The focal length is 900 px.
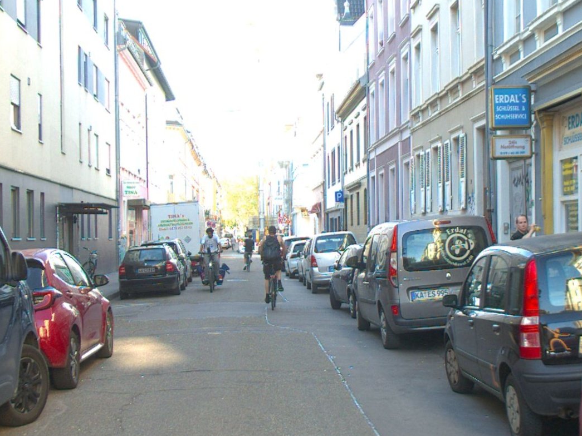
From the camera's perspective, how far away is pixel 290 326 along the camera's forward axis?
1567cm

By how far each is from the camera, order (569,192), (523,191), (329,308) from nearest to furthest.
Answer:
(569,192) → (523,191) → (329,308)

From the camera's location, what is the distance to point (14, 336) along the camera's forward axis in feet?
24.1

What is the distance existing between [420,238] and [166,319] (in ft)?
22.7

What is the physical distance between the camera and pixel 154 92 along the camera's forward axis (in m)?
65.8

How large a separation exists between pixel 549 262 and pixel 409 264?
545 cm

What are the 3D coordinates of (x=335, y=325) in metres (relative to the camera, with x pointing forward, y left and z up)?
(16.11, -0.80, -1.84)

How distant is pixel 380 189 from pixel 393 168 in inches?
119

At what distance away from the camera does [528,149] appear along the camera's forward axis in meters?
17.0

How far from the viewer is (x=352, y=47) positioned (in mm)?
51334

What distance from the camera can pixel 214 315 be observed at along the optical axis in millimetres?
17890

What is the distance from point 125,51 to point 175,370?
37742mm

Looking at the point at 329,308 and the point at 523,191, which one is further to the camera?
the point at 329,308

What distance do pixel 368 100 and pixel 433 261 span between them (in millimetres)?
28966

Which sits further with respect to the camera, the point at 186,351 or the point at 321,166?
the point at 321,166

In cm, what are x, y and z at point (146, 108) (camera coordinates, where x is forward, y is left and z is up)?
(5811, 930, 674)

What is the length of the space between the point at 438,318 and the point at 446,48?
47.1ft

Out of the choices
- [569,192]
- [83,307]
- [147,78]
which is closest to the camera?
[83,307]

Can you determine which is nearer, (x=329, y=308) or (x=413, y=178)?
(x=329, y=308)

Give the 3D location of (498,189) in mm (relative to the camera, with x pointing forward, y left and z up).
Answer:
(20033, -4631, 610)

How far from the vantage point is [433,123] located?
88.7 ft

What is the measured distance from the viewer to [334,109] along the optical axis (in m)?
56.6

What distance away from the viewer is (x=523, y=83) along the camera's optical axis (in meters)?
18.1
